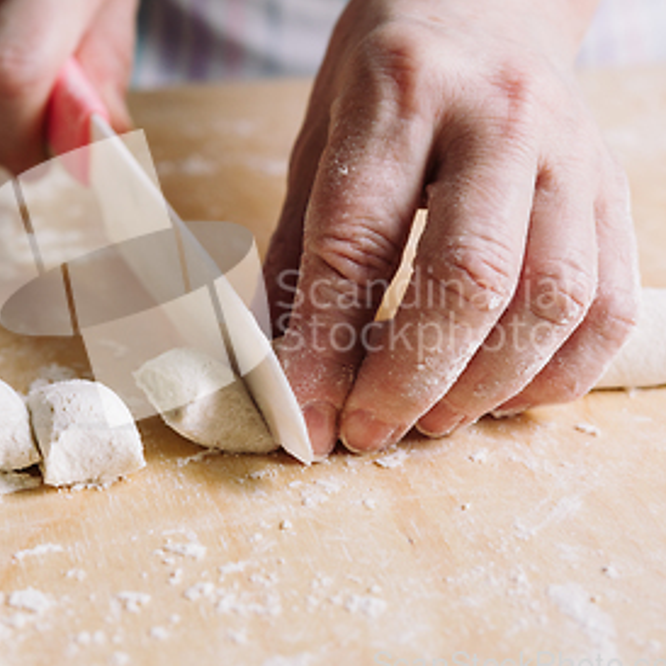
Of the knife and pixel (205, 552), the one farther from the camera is the knife.
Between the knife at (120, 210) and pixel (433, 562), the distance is fifteen centimetres.
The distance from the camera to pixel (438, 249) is thirty-one centimetres.
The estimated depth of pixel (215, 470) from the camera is thirty-three centimetres.
